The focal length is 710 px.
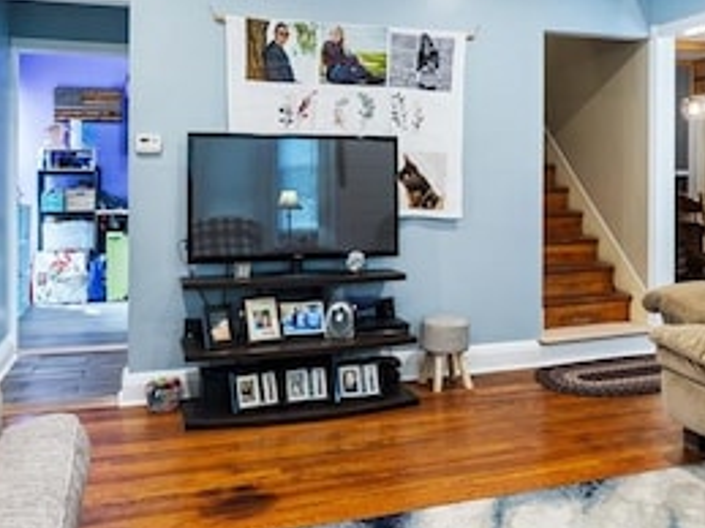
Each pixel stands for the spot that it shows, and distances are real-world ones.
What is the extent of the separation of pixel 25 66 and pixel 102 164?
117cm

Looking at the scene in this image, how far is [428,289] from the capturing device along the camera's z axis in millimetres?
4061

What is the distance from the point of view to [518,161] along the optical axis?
4.14 meters

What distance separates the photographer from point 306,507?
8.55 feet

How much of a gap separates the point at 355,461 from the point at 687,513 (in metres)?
1.23

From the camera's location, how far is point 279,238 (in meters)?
3.62

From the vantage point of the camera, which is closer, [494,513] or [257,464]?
[494,513]

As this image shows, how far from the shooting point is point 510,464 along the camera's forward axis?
2941 millimetres

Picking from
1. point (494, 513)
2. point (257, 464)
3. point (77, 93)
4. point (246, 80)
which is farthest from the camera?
point (77, 93)

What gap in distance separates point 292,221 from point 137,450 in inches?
48.9

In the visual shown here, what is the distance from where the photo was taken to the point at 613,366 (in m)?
4.29

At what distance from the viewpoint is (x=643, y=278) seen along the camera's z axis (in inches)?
189

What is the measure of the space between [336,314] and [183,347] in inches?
29.3

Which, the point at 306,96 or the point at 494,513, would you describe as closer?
the point at 494,513

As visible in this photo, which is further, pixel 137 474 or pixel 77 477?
pixel 137 474

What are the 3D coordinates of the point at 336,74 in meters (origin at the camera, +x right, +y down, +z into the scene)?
(-0.08, -1.02, 3.71)

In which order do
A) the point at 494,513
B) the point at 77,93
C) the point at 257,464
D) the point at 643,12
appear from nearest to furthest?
the point at 494,513 < the point at 257,464 < the point at 643,12 < the point at 77,93

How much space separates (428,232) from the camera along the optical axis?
4.01m

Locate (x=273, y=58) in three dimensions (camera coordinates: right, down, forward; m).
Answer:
(-0.40, -1.08, 3.61)

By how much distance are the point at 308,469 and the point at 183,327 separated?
1.15 meters

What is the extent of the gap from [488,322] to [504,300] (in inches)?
6.4

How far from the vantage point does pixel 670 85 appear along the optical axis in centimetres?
441

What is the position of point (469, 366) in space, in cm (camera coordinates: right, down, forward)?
(68, 56, 416)
